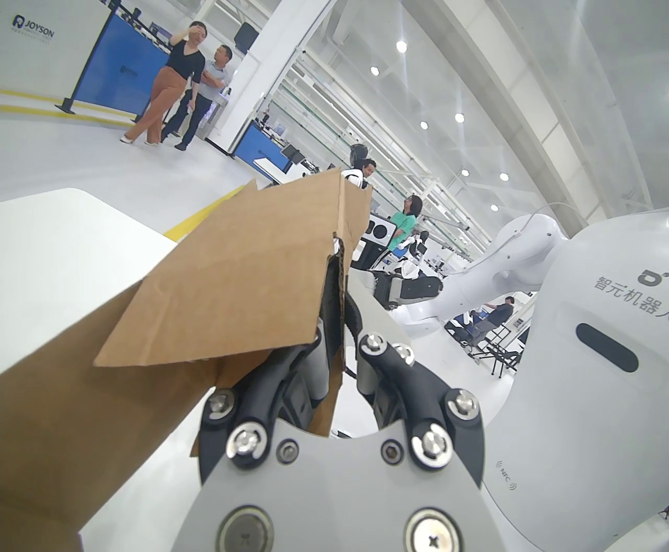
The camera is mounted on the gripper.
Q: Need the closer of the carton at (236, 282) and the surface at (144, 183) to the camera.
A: The carton at (236, 282), I think.
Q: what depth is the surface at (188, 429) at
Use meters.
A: Roughly 0.301 m from the viewpoint.
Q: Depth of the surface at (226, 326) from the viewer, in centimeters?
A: I'd say 7.6 cm.
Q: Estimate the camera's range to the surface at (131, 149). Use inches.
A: Somewhere near 99.2 in.
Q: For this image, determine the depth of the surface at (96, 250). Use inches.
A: Estimated at 16.6 in.
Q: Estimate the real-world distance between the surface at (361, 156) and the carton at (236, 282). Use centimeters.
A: Looks like 275.2 cm.
